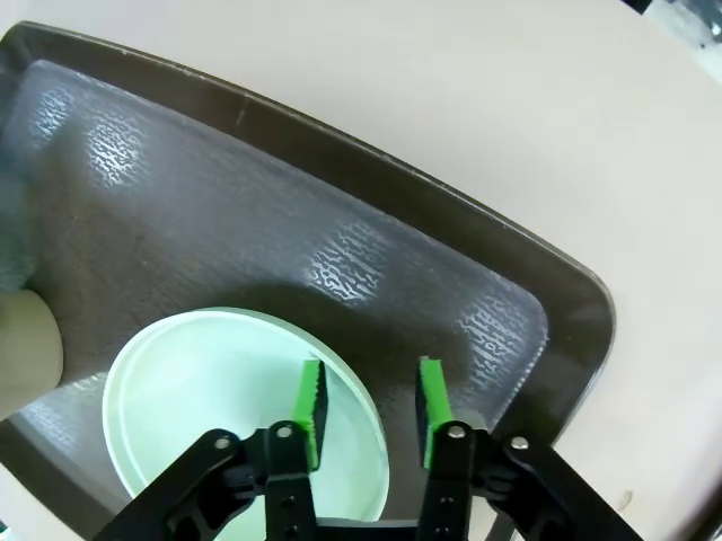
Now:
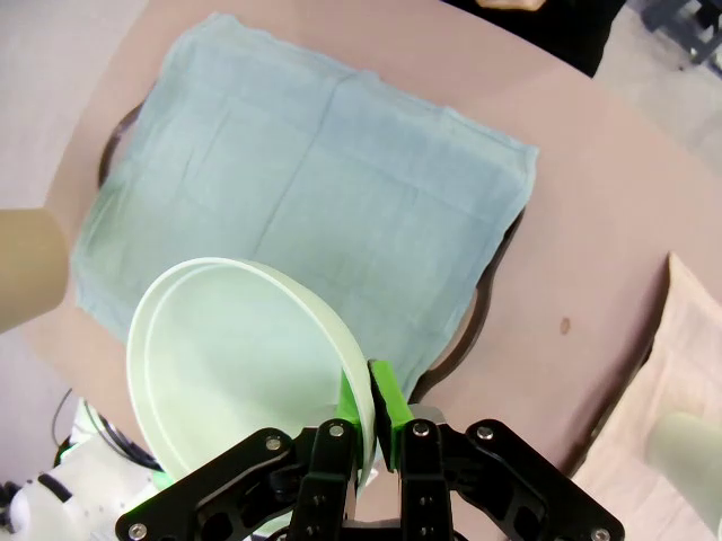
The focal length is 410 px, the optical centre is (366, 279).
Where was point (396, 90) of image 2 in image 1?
[349, 76]
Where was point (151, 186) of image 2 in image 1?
out of view
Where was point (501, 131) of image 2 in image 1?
[565, 166]
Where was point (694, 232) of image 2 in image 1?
out of view
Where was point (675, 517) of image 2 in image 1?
out of view
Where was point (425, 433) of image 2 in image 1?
on the gripper
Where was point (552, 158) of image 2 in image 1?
[652, 223]
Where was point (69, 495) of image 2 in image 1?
out of view
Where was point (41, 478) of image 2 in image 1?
out of view
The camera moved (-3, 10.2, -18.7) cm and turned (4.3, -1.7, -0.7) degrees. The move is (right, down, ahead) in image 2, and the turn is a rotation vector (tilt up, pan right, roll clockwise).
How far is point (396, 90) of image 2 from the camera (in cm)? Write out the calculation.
Match in image 1: (349, 76)
Lens distortion: too large to triangulate
Estimated depth ≈ 36.6 cm
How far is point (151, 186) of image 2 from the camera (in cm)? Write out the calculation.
Match in image 1: out of view, so can't triangulate
Estimated depth ≈ 38.7 cm
